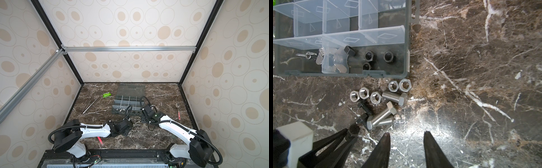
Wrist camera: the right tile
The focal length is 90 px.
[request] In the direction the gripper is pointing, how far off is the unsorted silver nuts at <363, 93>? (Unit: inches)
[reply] The unsorted silver nuts at <363, 93>: 4.5 in.
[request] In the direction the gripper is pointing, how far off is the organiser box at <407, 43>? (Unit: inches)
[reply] The organiser box at <407, 43>: 3.5 in.
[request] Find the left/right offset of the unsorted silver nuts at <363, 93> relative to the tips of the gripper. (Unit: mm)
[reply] About 93 mm left.
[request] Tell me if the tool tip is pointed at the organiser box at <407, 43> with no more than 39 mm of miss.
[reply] nope
